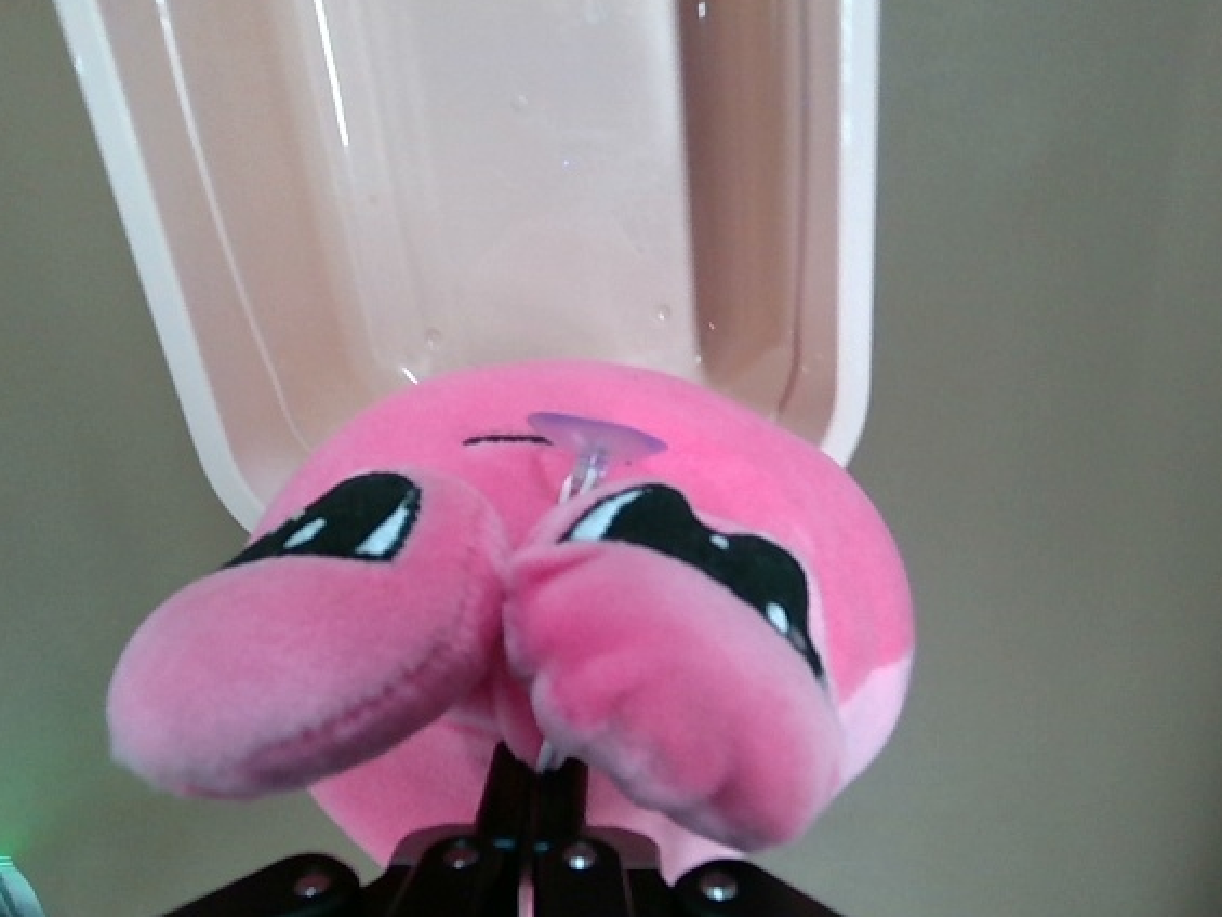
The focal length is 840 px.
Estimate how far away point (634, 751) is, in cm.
12.1
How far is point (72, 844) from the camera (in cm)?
54.5
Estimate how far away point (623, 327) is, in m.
0.421
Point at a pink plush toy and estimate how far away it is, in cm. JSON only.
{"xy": [686, 619], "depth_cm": 12.9}
